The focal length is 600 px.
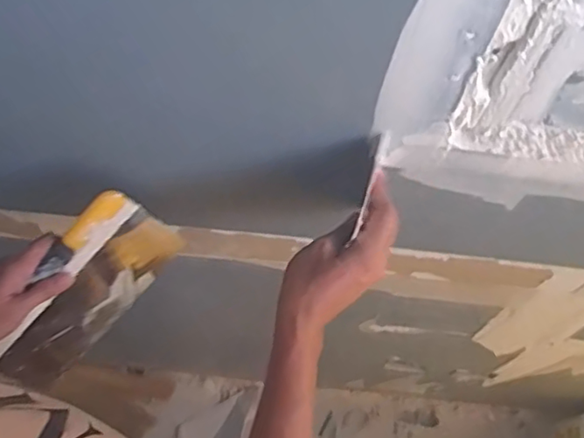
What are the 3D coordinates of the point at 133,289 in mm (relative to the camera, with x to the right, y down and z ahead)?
(-185, 82, 694)

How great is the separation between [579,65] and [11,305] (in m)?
0.57

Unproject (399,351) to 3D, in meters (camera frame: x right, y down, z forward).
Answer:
(0.219, 0.268, 1.212)

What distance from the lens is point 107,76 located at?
66.3 centimetres

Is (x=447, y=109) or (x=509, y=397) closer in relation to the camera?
(x=447, y=109)

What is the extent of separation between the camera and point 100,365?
1.48 meters

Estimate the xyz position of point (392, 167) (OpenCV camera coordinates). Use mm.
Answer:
(107, -55, 635)

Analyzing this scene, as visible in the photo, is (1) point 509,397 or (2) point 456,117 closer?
(2) point 456,117

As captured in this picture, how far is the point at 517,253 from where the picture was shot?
0.77m

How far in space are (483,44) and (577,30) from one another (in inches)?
2.61

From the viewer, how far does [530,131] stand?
56.1 cm

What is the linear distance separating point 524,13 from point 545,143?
171 mm

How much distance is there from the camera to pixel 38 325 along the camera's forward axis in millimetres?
661

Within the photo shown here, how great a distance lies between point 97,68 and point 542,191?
50.3cm

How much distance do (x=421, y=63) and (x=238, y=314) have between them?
1.07m

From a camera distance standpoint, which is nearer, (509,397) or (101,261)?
(101,261)

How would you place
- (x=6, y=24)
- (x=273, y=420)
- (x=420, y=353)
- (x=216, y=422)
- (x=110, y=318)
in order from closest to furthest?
(x=273, y=420)
(x=6, y=24)
(x=110, y=318)
(x=420, y=353)
(x=216, y=422)

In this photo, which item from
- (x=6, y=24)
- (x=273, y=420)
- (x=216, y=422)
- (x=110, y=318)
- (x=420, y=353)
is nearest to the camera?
(x=273, y=420)

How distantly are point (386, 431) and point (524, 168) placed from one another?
110.8 centimetres

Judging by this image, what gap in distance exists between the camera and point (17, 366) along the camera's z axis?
671mm

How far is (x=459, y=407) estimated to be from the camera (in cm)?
156.2

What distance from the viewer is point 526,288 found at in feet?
2.85

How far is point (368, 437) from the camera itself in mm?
1530
